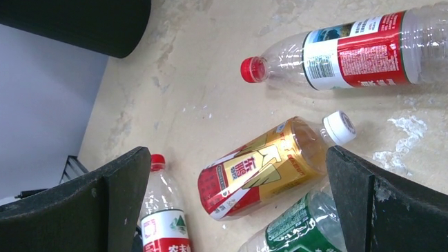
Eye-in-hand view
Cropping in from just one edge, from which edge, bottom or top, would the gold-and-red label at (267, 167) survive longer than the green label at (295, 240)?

bottom

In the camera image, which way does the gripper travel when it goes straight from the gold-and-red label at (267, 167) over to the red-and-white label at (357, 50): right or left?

right

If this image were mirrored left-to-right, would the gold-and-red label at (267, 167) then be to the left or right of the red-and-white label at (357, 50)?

right

